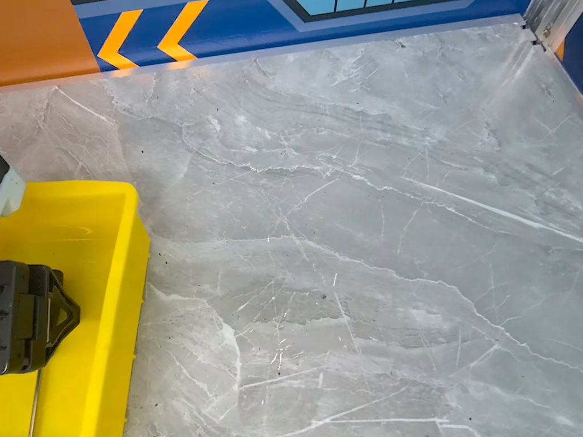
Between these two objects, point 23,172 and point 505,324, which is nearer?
point 505,324

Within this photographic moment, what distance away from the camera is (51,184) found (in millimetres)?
301

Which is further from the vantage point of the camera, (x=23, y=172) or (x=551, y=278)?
(x=23, y=172)

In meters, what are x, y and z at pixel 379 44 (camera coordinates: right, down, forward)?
(0.103, -0.201, 0.517)

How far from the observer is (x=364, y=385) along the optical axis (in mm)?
304

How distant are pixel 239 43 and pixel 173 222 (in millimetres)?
277

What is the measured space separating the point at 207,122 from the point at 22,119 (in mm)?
239

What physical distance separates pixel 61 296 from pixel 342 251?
0.246m

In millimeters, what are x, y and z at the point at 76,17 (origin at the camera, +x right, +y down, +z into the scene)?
(-271, -236, 458)

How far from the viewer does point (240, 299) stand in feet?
1.099

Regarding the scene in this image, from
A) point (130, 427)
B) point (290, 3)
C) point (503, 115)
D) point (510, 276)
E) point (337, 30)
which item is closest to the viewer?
point (130, 427)

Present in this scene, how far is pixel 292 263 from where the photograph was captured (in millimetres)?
356

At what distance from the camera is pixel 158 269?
0.346 meters

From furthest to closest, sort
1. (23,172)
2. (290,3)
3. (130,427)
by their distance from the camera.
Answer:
1. (290,3)
2. (23,172)
3. (130,427)

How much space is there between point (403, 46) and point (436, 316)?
327 millimetres

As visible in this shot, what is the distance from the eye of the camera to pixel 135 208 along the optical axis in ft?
0.959

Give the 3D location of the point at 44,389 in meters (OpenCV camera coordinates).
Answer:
(-0.208, 0.134, 0.280)

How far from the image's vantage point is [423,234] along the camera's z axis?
0.377 m

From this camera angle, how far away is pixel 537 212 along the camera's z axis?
1.288 ft

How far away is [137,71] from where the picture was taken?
19.24 inches

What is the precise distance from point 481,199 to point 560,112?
14.4 cm

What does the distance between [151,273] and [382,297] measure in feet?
0.698

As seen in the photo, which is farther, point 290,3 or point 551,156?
point 290,3
